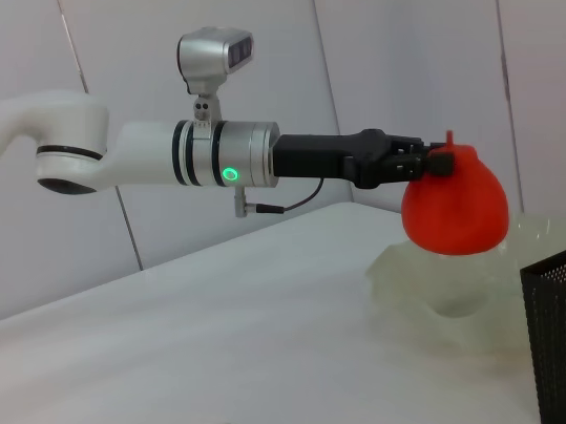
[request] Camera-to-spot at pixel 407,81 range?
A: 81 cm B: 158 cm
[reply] A: 81 cm
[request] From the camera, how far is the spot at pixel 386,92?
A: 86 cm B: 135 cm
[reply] A: 86 cm
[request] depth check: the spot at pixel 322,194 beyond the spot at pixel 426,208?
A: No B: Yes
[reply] B: Yes
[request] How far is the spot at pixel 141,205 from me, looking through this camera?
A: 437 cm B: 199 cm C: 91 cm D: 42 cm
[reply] C: 91 cm
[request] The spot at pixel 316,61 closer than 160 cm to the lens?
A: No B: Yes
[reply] B: Yes
